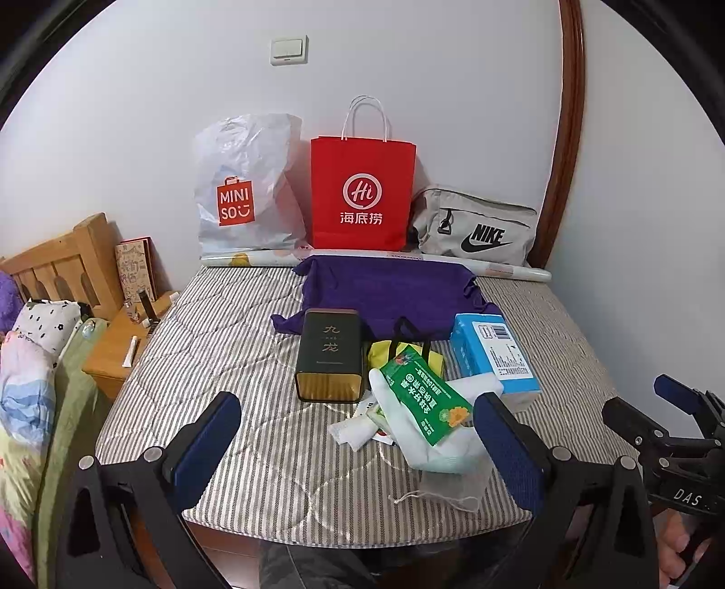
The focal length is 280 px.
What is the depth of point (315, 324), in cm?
37.3
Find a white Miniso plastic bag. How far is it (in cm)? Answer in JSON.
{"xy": [240, 190], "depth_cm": 49.7}
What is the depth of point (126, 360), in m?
0.538
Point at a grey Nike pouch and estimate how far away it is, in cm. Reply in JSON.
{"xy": [476, 227], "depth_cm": 60.3}
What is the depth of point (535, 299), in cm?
58.6
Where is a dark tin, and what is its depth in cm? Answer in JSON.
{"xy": [330, 354], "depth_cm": 33.1}
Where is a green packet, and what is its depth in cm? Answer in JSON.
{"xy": [422, 399], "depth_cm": 28.3}
